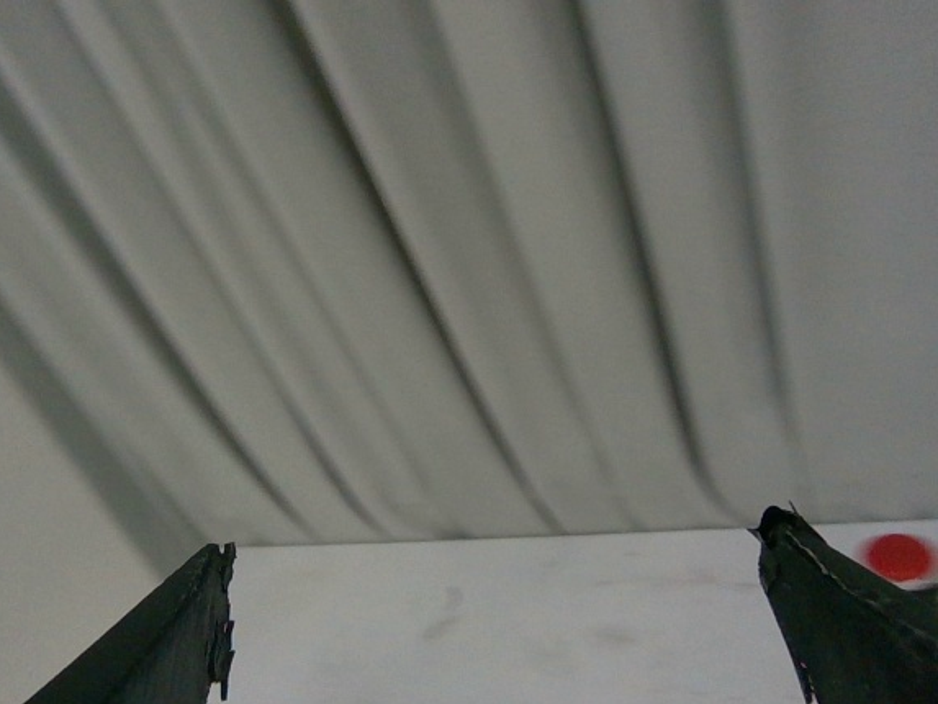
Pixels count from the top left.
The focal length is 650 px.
the red button offset left or right of the jaws (cm): 28 to the right
Aim at the red button image vertical direction: down
forward gap from fingertips along the gripper's pointing direction to the red button (cm): 21
